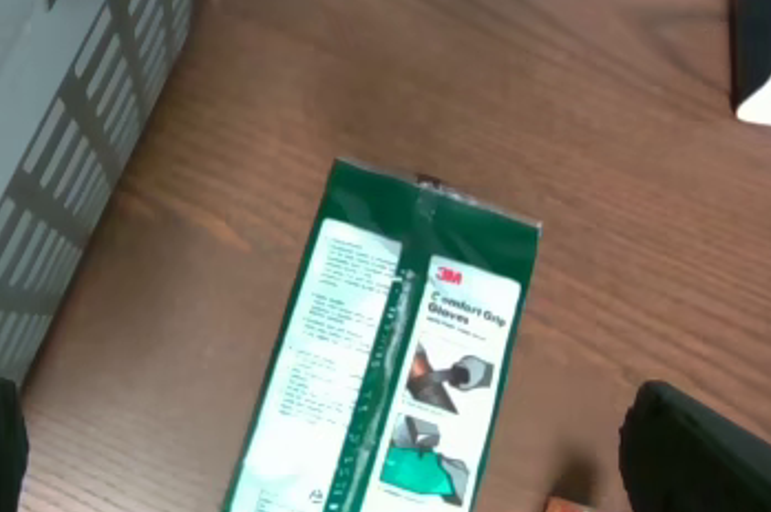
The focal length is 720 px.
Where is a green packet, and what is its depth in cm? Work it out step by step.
Location: (361, 466)
Edges: (274, 356), (494, 424)
Apparent span = √((494 − 274)² + (424 − 356)²) = 230 px
Actual span ≈ 13.5 cm
Distance from the camera = focal length × actual span ÷ apparent span = 720 × 13.5 ÷ 230 = 42.3 cm
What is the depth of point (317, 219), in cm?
44.8
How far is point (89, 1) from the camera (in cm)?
19.4
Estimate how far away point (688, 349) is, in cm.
45.0
